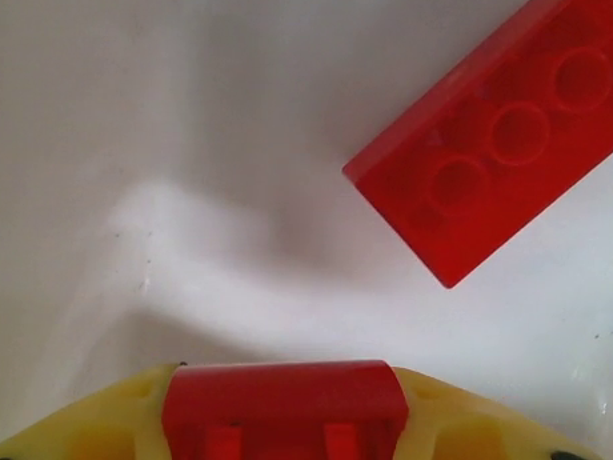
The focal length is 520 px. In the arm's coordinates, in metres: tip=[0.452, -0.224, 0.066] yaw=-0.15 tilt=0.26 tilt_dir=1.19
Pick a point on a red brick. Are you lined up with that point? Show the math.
Red brick: at (281, 419)
Spot straight below the gripper: (282, 397)
Offset right in the image ~ -0.002 m
Offset up in the image ~ 0.013 m, after correcting for the viewing angle (in raw pixels, the point is below the landing spot)
Image right, in the arm's axes = (cos(yaw), sin(yaw)) = (cos(-0.15), sin(-0.15)) = (0.989, -0.149)
Image up, in the arm's axes = (-sin(yaw), cos(yaw)) = (0.149, 0.989)
Move = offset right * image right + offset up * image up = -0.002 * (0.989, -0.149) + 0.013 * (0.149, 0.989) = (0.000, 0.013) m
Target = tip + move = (0.452, -0.224) + (0.000, 0.013) = (0.452, -0.211) m
Length of the move = sqrt(0.000**2 + 0.013**2) = 0.013 m
Lined up (within 0.02 m)? 0.013 < 0.02, so yes
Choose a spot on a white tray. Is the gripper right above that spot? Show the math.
White tray: at (40, 154)
Spot straight below the gripper: (282, 397)
Offset right in the image ~ -0.057 m
Offset up in the image ~ 0.041 m
Image right, in the arm's axes = (cos(yaw), sin(yaw)) = (cos(-0.15), sin(-0.15)) = (0.989, -0.149)
Image up, in the arm's axes = (-sin(yaw), cos(yaw)) = (0.149, 0.989)
Move = offset right * image right + offset up * image up = -0.057 * (0.989, -0.149) + 0.041 * (0.149, 0.989) = (-0.050, 0.049) m
Target = tip + move = (0.452, -0.224) + (-0.050, 0.049) = (0.402, -0.175) m
Length of the move = sqrt((-0.050)**2 + 0.049**2) = 0.070 m
Lined up (within 0.02 m)? 0.070 >= 0.02, so no
